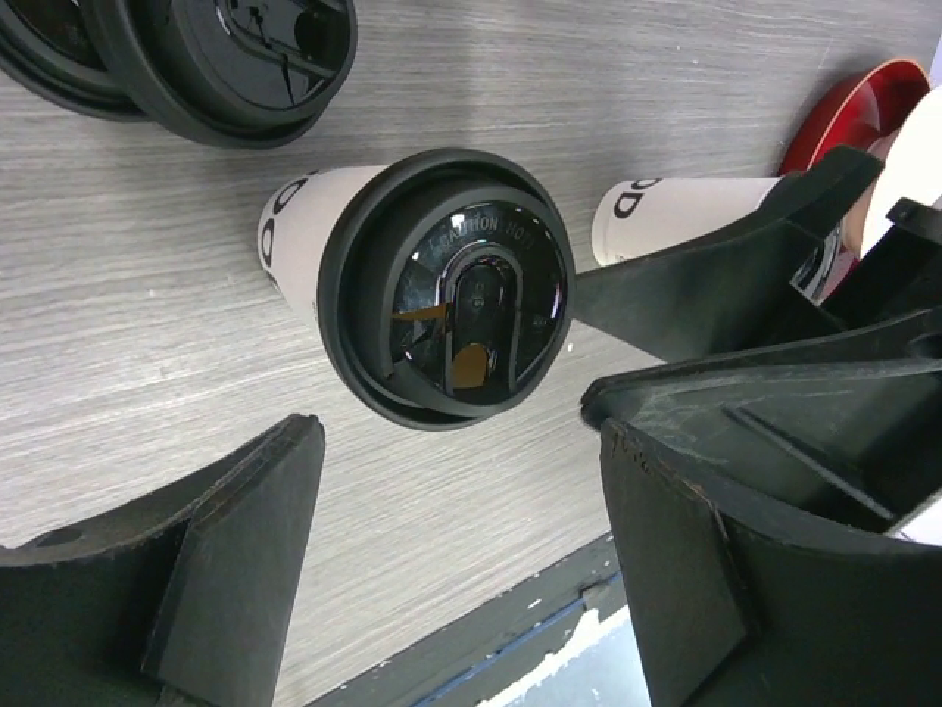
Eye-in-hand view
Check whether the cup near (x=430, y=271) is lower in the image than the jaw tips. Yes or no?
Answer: no
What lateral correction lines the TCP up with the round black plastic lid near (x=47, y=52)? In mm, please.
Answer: left: 125mm
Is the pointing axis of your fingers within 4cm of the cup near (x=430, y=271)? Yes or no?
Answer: yes
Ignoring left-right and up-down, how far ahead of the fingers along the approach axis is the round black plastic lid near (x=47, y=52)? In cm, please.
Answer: about 10.2cm
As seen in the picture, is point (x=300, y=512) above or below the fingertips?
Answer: below
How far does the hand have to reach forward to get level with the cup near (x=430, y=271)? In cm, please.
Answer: about 4.0cm
